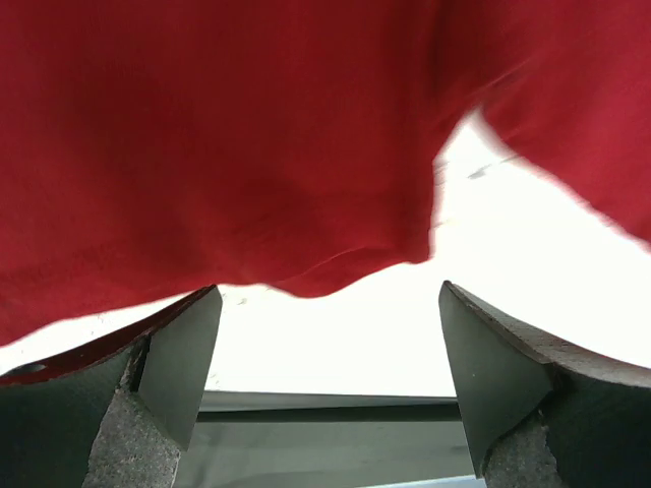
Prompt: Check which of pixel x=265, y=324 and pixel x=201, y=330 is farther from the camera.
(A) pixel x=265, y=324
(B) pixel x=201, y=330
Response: A

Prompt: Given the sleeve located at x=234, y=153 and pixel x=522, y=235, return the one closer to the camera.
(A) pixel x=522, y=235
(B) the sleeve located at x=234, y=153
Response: B

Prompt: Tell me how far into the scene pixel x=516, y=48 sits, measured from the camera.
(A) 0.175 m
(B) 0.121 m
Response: B

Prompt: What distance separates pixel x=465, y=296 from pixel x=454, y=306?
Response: 0.006 m

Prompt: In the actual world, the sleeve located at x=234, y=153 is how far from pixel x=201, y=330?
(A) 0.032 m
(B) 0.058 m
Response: B

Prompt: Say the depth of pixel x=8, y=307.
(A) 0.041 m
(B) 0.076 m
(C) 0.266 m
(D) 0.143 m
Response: D

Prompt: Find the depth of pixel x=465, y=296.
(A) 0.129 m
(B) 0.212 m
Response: A

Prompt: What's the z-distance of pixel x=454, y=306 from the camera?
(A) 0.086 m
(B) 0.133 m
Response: B

